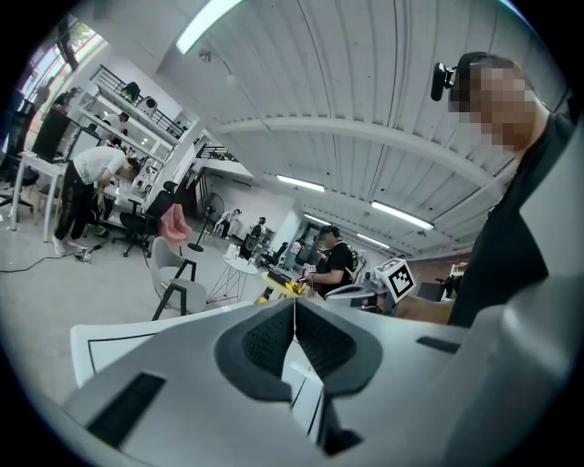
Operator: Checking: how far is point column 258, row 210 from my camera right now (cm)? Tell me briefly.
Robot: Looks like 462 cm.
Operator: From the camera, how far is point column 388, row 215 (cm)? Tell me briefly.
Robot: 309 cm from the camera.
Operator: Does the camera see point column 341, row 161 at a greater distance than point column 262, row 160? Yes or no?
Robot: no
